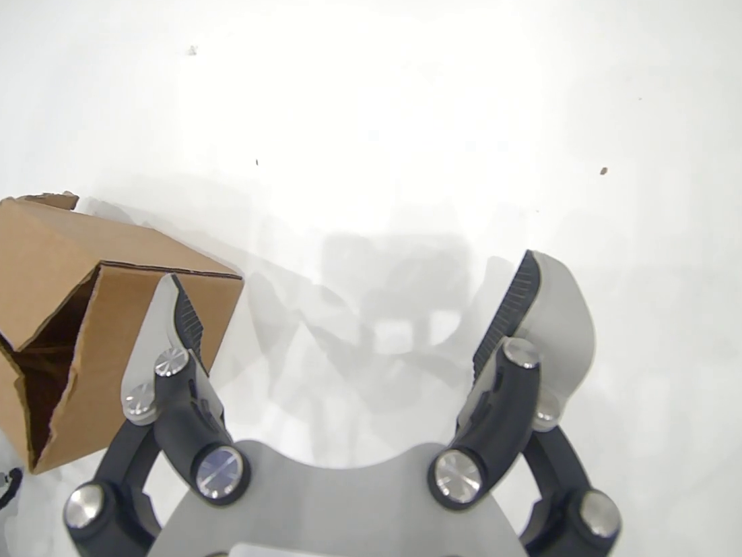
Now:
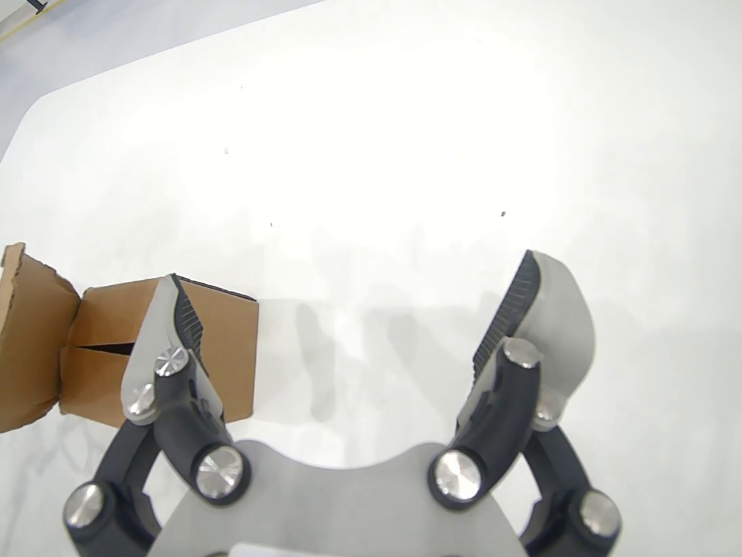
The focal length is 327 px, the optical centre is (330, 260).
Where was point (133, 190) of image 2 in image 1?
[81, 98]
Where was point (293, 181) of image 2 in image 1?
[299, 89]
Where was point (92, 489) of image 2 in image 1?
on the gripper
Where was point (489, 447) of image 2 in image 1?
on the gripper
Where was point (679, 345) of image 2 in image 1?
out of view
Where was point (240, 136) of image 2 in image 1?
[222, 21]
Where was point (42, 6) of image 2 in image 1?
out of view
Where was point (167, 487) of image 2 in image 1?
hidden
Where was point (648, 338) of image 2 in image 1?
out of view
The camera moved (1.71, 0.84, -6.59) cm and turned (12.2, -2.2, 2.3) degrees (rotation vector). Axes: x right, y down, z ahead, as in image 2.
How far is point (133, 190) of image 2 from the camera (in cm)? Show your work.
Same point in image 1: (81, 98)
Lens distortion: too large to triangulate
Depth by eye ≈ 35.2 cm
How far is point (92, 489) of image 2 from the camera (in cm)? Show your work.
Same point in image 1: it moves with the camera, so can't triangulate
Depth by eye ≈ 6.4 cm
